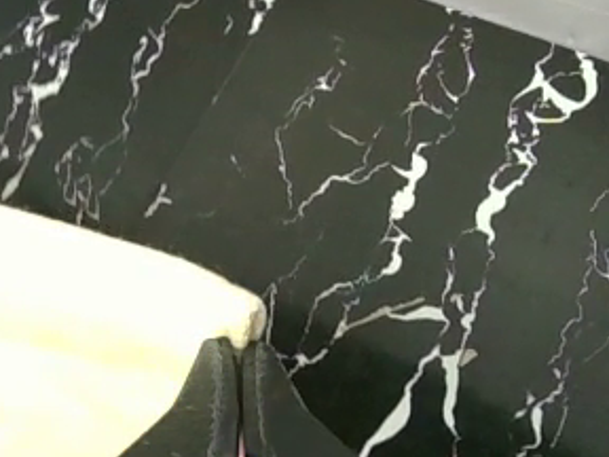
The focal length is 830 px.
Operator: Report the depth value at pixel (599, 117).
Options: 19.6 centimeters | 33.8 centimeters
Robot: 33.8 centimeters
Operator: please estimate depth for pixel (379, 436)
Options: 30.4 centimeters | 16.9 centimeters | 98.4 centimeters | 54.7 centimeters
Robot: 30.4 centimeters
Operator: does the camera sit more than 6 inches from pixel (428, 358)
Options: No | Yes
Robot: Yes
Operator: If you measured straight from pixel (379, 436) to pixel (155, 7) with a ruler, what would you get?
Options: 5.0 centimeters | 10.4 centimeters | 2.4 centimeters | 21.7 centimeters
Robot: 21.7 centimeters
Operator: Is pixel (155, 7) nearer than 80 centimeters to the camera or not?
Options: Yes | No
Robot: Yes
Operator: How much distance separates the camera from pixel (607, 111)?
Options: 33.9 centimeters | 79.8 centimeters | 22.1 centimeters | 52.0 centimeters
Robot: 33.9 centimeters
